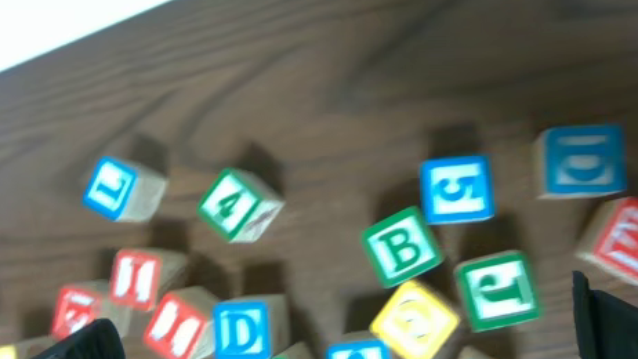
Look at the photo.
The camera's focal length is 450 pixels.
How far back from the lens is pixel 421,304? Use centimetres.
20.8 cm.
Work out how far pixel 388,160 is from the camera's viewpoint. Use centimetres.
25.2 cm.
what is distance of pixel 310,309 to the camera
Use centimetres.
25.4 cm.
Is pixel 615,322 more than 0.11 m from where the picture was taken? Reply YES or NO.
NO.
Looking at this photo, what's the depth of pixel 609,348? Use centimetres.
8.2 cm.
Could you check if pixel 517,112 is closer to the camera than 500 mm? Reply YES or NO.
YES.
